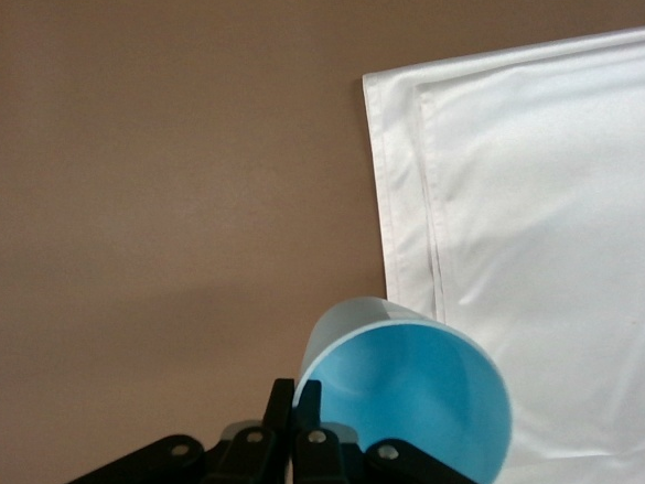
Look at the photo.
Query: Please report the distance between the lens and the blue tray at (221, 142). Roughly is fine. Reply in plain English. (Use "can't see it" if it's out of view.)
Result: can't see it
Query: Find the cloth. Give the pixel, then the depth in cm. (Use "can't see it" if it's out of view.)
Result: (562, 206), 36 cm
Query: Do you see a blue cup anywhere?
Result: yes
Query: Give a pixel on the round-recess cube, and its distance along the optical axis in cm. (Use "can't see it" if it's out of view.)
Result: can't see it
